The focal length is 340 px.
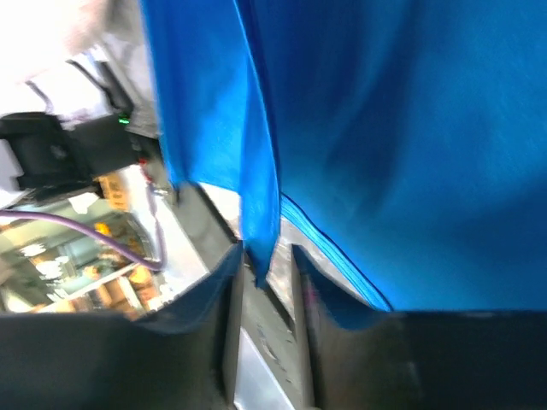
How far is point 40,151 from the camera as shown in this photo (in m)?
0.312

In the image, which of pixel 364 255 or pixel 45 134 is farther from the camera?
pixel 45 134

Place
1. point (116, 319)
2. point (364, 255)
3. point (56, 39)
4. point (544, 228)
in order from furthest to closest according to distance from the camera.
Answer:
point (56, 39) > point (364, 255) > point (544, 228) > point (116, 319)

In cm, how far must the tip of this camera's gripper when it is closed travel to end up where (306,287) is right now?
4.8

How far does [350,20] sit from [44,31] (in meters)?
0.245

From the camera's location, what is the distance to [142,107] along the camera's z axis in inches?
14.00

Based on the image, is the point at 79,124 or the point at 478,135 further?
the point at 79,124

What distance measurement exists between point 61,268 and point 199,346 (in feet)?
12.205

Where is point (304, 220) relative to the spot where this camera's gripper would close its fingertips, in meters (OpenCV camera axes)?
(0.020, -0.013, 0.032)

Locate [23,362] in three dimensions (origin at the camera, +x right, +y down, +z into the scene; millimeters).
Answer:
(-24, 15, 32)

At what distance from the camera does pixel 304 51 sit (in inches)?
5.12

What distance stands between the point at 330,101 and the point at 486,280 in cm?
8.7

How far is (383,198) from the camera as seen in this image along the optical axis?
0.135 metres

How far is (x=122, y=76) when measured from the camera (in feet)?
1.194

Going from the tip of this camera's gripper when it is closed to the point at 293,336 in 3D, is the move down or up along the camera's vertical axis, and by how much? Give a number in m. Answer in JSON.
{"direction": "down", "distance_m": 0.083}

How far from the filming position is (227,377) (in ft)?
0.332

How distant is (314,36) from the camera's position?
12.3 centimetres

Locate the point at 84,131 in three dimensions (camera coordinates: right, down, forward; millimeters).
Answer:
(-196, -78, 346)

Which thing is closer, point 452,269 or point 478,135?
point 478,135

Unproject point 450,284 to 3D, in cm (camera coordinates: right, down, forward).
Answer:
(6.9, 3.1, 12.8)

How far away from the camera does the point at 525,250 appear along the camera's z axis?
9.9 cm

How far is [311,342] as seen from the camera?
0.300 ft

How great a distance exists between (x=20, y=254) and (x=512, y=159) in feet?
12.945

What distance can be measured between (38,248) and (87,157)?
139.66 inches

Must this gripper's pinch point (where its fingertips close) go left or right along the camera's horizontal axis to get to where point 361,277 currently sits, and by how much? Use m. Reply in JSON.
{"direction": "right", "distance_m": 0.046}

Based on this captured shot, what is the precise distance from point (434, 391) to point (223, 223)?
0.269m

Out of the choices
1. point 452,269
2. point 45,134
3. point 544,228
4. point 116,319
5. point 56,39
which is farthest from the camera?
point 45,134
